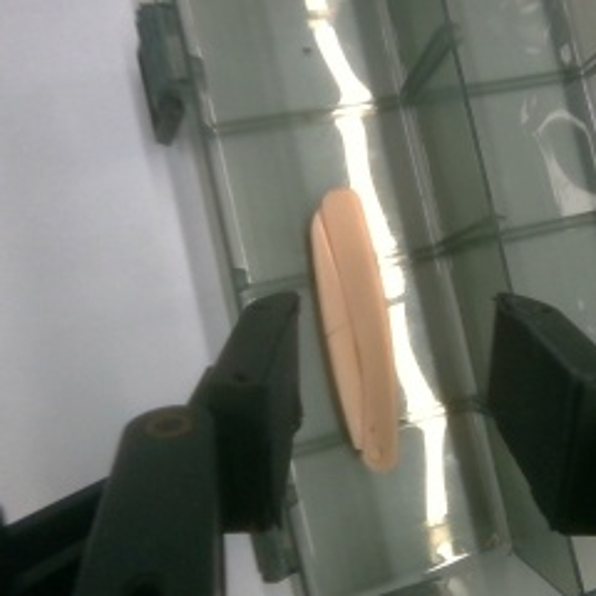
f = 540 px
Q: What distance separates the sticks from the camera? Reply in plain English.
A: Roughly 15 centimeters from the viewpoint.
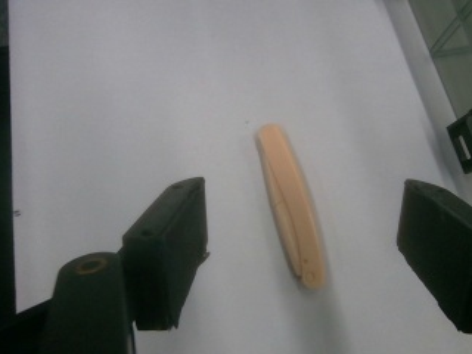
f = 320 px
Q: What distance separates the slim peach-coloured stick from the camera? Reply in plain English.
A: Roughly 15 centimeters from the viewpoint.
